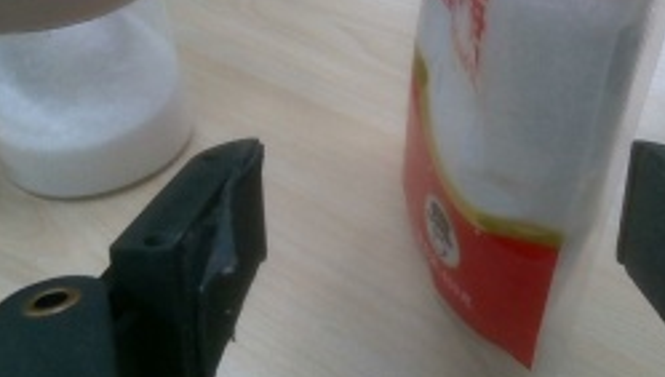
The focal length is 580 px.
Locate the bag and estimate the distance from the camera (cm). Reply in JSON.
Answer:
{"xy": [532, 84], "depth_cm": 10.6}

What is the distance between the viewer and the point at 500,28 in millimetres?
106

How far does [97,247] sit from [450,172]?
146 mm

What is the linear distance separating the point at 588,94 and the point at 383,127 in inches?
6.77

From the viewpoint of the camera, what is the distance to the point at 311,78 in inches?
11.93

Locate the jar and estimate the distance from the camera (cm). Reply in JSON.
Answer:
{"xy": [52, 28], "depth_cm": 19.1}

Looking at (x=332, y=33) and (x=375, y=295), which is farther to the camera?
(x=332, y=33)

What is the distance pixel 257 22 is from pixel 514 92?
26.6cm

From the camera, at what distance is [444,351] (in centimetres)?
18.5

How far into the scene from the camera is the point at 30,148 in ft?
0.74

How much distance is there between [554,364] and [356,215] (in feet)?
0.29

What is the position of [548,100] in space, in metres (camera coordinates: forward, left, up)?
(0.105, -0.041, 0.017)

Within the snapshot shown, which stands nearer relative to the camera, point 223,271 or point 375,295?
point 223,271

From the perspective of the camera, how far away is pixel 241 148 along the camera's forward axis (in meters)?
0.09

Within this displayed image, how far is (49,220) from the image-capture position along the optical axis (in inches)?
9.42

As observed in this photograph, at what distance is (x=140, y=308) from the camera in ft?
0.23

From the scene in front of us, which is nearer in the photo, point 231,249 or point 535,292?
point 231,249

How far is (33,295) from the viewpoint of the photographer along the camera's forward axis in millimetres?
67

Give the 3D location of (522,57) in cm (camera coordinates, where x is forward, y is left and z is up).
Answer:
(10.4, -3.6, 2.4)
